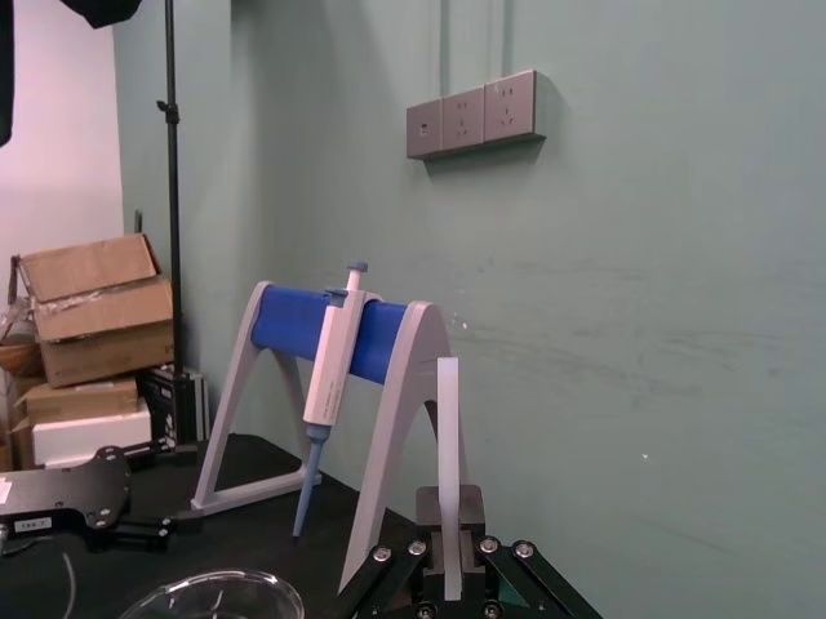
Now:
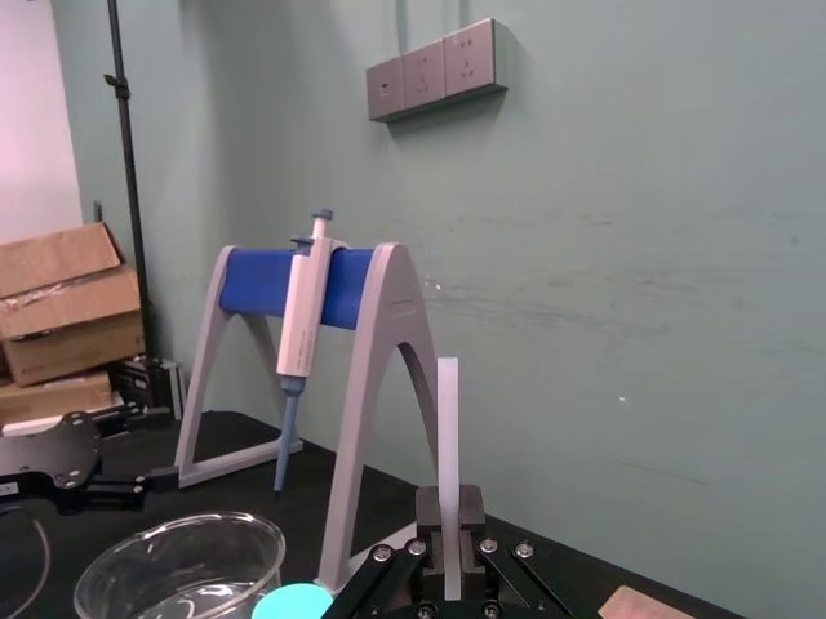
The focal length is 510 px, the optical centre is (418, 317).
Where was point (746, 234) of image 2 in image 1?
[782, 302]
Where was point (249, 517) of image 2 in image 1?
[272, 579]
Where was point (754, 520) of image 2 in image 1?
[780, 597]
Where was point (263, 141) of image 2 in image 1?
[302, 168]
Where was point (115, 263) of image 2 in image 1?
[151, 274]
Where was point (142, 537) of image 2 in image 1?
[166, 590]
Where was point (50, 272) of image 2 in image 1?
[90, 279]
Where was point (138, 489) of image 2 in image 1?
[164, 532]
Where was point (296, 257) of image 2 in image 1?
[329, 308]
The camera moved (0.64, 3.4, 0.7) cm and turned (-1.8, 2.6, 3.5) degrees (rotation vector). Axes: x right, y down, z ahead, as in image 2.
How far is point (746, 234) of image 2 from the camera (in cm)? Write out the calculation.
Same point in image 1: (782, 302)
Lens distortion: small
Corrected for the turn = (782, 302) rotated by (1.8, -2.6, -3.5) degrees = (747, 266)
Parallax in y = 266 - 234 = 32 px
Pixels from centre = 266 - 317 = -51 px
Depth = (focal length · move down - pixels from centre · move ahead) / parallax = (510 · 3.4 - (-51) · 0.7) / 32 = (1734 - (-35.7)) / 32 = 1769.7 / 32 = 55.3 cm
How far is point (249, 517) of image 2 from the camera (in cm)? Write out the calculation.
Same point in image 1: (272, 579)
Lens distortion: small
Corrected for the turn = (272, 579) rotated by (1.8, -2.6, -3.5) degrees = (265, 571)
Parallax in y = 571 - 517 = 54 px
Pixels from centre = 571 - 317 = 254 px
Depth = (focal length · move down - pixels from centre · move ahead) / parallax = (510 · 3.4 - 254 · 0.7) / 54 = (1734 - 177.8) / 54 = 1556.2 / 54 = 28.8 cm
